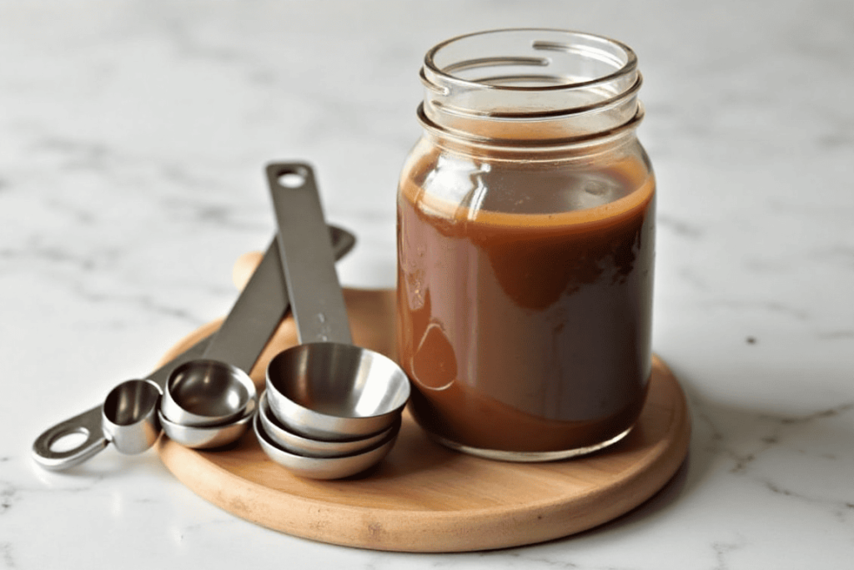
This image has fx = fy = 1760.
Q1. How far does the wooden serving board @ 434,471 sit from the stacked measuring spoon @ 325,367? Roughly is fine.
A1. 5 centimetres

Q2. So how much further back is pixel 174,325 than the glass jar @ 527,244, then? Roughly is fine.
A2. 15 centimetres

Q3. From where the camera is, is pixel 545,320 the more distant one compared to pixel 17,325? Answer yes or no.
A3. no

Q4. What distance separates the stacked measuring spoon @ 325,367 from the camera? Roughly is fine.
A4. 57 centimetres

